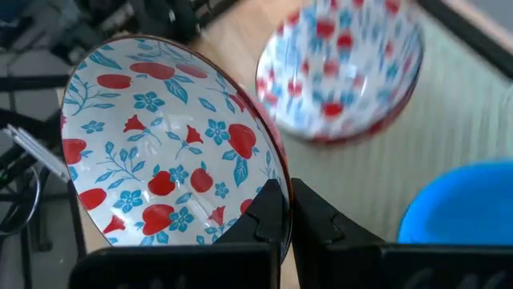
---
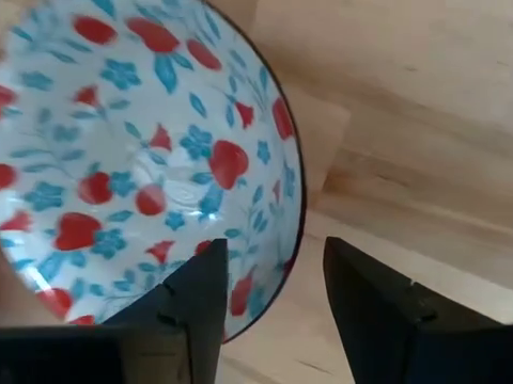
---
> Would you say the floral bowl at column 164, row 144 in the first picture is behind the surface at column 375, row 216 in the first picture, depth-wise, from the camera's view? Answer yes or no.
No.
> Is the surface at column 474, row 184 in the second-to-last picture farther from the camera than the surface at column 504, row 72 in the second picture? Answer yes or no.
Yes.
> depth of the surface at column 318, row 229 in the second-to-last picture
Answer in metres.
0.065 m.
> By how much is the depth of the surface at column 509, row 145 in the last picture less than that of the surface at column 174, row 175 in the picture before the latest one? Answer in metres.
0.028 m.
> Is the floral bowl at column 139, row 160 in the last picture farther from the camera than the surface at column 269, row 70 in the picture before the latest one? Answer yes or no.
No.
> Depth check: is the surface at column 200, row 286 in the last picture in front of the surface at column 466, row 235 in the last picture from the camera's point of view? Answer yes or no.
Yes.
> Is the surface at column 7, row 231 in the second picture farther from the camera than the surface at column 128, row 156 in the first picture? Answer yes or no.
No.
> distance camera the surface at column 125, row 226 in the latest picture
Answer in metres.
0.152 m.
